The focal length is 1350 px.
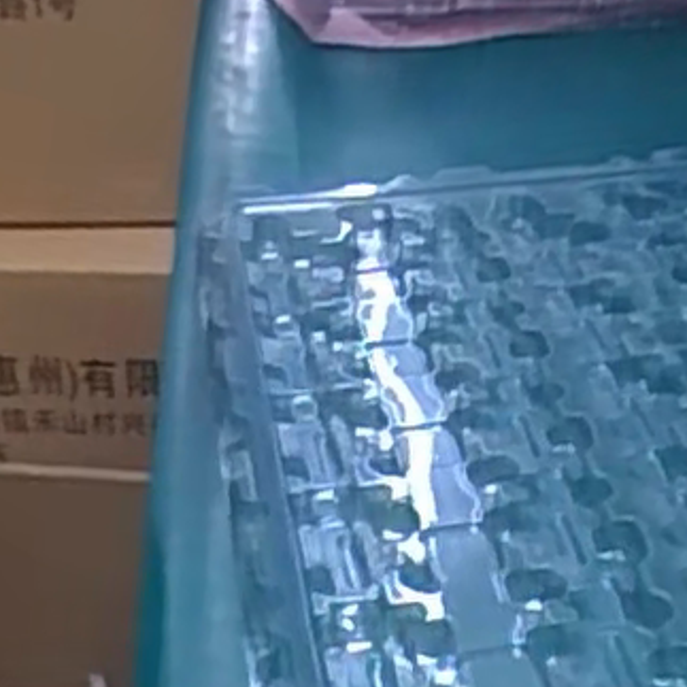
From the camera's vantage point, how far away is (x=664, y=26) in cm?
69.5

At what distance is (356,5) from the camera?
665mm

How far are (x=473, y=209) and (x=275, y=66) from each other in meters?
0.191

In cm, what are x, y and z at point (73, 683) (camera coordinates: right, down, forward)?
(-16.4, 20.6, 82.3)

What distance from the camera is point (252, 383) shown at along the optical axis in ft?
1.337

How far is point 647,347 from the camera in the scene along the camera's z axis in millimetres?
426

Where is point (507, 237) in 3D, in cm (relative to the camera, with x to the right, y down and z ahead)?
(6.0, -3.9, 49.7)

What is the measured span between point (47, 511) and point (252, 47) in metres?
0.263

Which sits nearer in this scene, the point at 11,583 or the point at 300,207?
the point at 300,207

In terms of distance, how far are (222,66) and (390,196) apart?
167 millimetres

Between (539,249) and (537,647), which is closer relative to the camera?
(537,647)

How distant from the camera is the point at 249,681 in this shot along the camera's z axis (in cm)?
33.0

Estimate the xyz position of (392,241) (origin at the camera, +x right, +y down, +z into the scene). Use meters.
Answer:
(0.018, -0.037, 0.492)

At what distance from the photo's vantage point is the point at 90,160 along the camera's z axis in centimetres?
85.1

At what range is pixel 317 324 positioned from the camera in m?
0.452

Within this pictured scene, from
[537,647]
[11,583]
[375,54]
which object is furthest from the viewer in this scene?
[11,583]

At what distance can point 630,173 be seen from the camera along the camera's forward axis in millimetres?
518

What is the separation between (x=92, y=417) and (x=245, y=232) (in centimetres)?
42.7

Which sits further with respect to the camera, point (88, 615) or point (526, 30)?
point (88, 615)

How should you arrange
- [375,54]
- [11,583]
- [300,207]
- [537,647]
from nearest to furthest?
1. [537,647]
2. [300,207]
3. [375,54]
4. [11,583]

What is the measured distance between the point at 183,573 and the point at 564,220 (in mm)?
220

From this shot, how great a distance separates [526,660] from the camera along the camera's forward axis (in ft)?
1.103

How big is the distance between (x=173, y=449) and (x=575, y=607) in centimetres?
13.0
